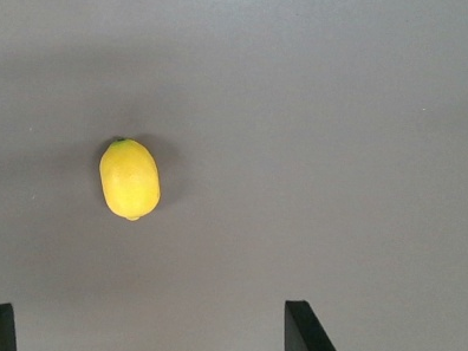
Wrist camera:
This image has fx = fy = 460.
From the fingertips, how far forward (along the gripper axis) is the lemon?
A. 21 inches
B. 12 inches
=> B
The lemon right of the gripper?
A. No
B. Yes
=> A
